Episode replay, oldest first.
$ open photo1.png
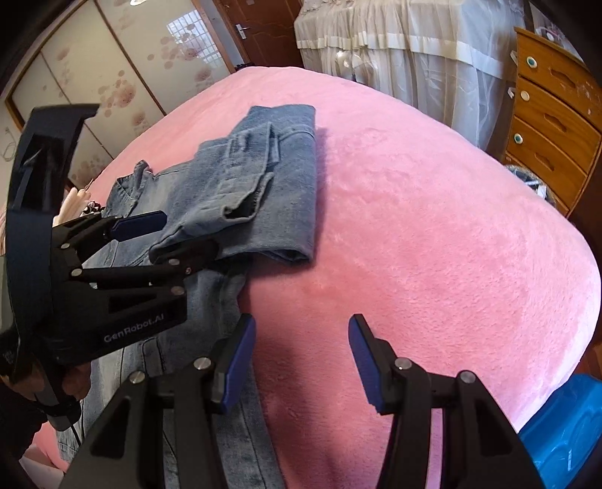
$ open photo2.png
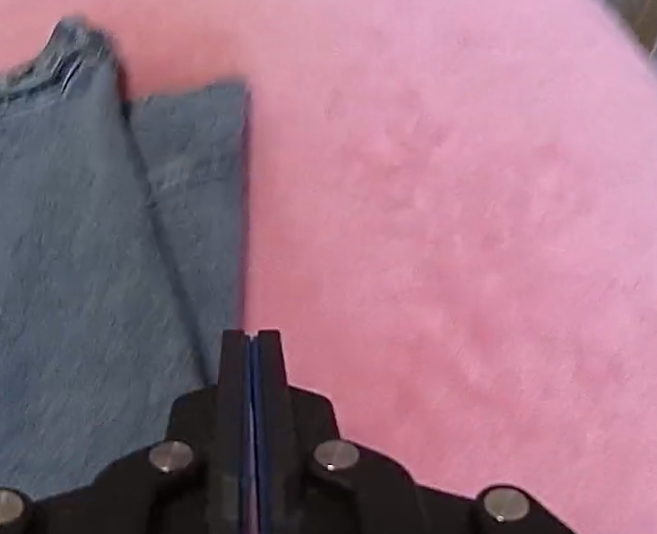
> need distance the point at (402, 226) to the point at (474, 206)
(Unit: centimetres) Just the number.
3.1
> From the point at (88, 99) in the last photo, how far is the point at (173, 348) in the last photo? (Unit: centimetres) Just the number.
14.6
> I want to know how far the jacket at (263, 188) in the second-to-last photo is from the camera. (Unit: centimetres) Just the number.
17.6
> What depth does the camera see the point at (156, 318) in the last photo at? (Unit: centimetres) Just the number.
19.0
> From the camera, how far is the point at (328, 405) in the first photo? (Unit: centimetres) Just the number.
11.3
